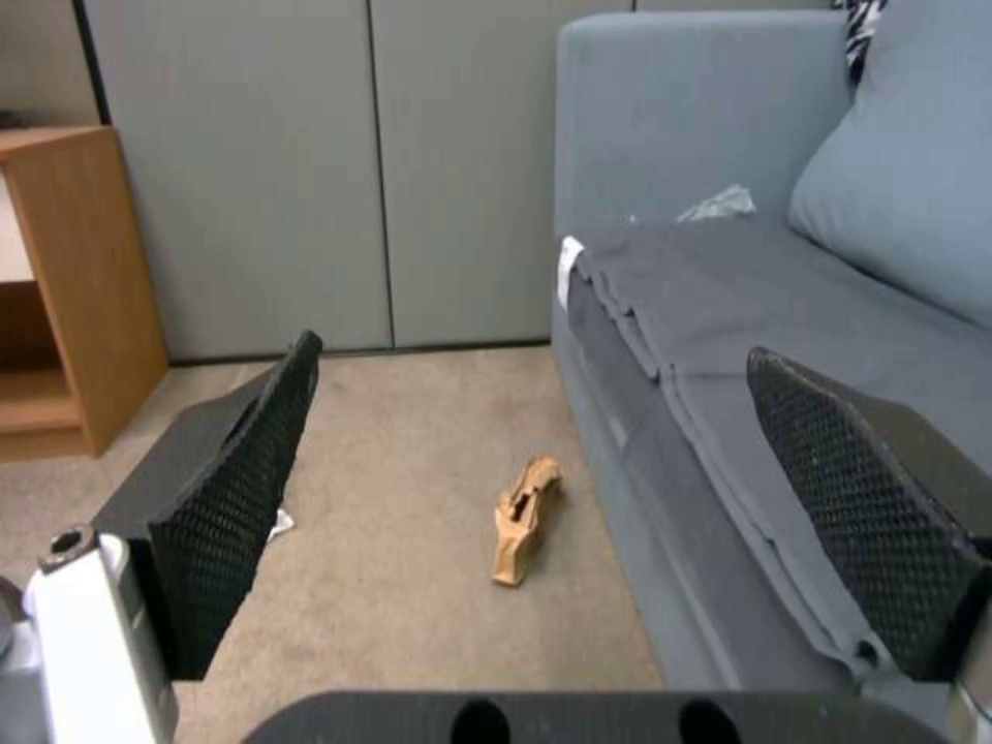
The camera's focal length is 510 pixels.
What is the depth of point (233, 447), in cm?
8.7
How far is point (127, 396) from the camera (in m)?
1.05
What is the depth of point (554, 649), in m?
0.62
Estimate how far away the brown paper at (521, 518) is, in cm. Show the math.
Actual span ≈ 6.8 cm
Edge pixels: (496, 508), (541, 527)
Span in pixels = √((541 - 496)² + (527 - 508)²) = 49 px
Depth = focal length · actual span / span in pixels = 510 · 6.8 / 49 = 70.8 cm
